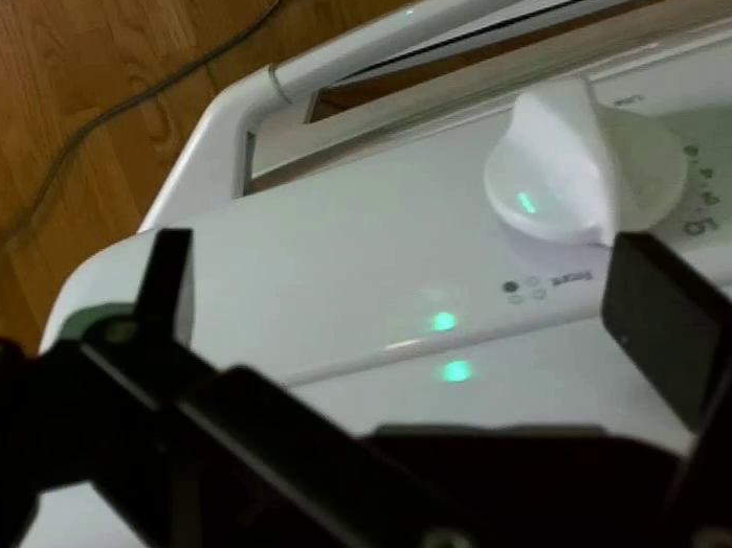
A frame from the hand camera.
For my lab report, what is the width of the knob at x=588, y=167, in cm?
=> 4.6 cm
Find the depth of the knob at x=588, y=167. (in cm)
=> 19.0 cm
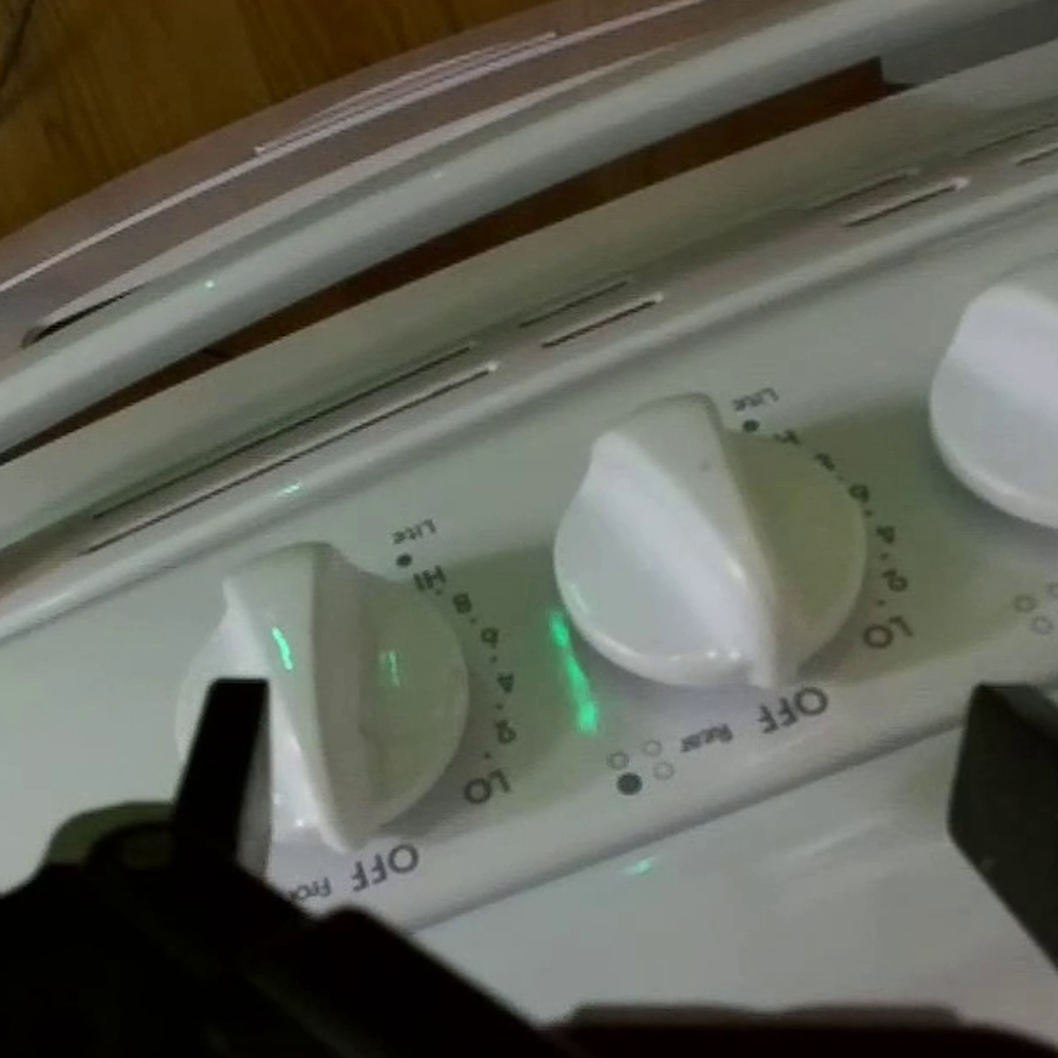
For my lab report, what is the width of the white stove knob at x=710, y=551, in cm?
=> 4.9 cm
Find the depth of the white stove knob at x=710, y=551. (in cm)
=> 19.6 cm
